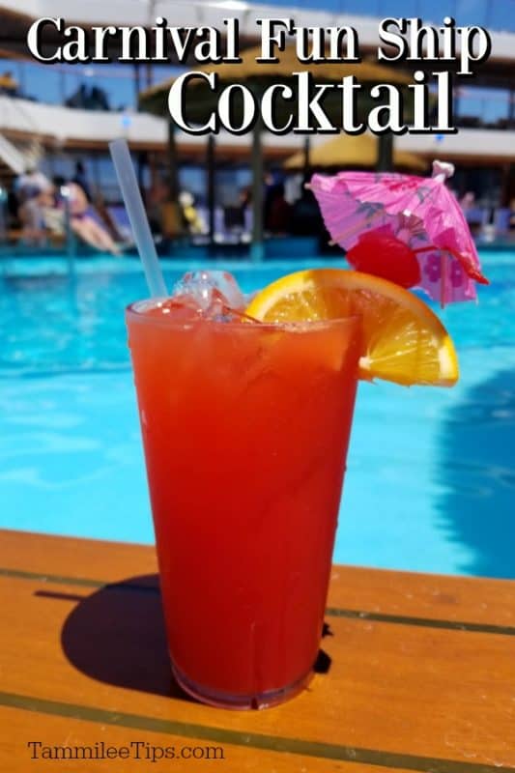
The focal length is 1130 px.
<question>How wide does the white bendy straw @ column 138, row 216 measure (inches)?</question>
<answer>Approx. 0.3 inches.</answer>
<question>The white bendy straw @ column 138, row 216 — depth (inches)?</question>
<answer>Approx. 17.3 inches.</answer>
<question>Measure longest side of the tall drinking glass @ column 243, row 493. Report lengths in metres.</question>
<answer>Approx. 0.140 metres.</answer>
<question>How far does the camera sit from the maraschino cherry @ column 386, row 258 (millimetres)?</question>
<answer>Approx. 425 millimetres.</answer>
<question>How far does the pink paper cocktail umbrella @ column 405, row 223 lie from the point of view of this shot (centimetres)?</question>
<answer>Approx. 42.7 centimetres.</answer>
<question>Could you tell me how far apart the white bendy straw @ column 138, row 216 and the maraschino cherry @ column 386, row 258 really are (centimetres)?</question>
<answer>Approx. 9.8 centimetres.</answer>
